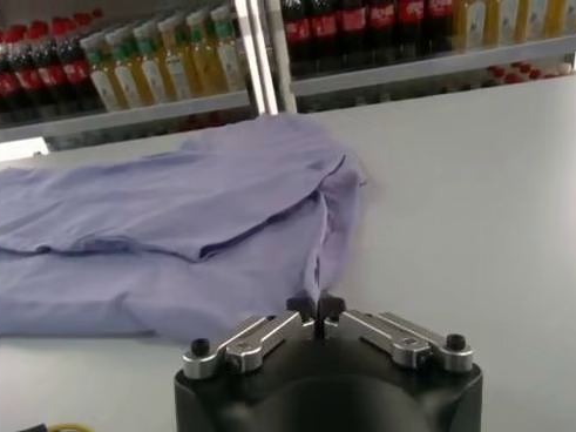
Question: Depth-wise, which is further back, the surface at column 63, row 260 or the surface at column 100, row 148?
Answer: the surface at column 100, row 148

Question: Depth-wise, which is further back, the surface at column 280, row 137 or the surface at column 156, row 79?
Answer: the surface at column 156, row 79

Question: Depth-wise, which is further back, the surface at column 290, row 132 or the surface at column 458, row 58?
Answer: the surface at column 458, row 58

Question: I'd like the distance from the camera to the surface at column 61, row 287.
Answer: 31.0 cm

